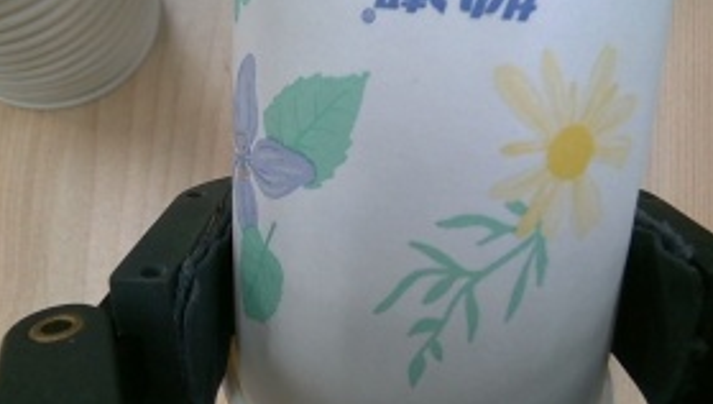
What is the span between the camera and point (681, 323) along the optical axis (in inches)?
2.88

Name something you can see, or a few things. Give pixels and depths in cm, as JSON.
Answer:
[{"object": "flowered cup", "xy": [428, 223], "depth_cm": 6.3}]

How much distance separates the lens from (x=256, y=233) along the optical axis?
0.07 meters

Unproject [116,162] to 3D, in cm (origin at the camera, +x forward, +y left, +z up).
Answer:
(18.2, 7.9, 1.3)

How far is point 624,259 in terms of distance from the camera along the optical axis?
7.9cm

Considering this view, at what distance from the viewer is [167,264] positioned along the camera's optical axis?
7.1 cm

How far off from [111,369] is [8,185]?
14.6 cm

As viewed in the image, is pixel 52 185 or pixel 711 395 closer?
pixel 711 395

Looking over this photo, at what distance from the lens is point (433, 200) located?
62 mm

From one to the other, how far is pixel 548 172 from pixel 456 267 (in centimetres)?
1.5

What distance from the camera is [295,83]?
0.06m

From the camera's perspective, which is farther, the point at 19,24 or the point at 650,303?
the point at 19,24

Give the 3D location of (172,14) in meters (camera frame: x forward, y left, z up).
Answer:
(0.193, 0.064, 0.065)

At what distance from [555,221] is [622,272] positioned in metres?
0.02

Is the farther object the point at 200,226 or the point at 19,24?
the point at 19,24

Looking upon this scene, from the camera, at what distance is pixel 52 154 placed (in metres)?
0.18

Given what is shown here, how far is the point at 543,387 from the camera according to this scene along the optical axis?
0.07m

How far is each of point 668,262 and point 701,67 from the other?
17.4 centimetres
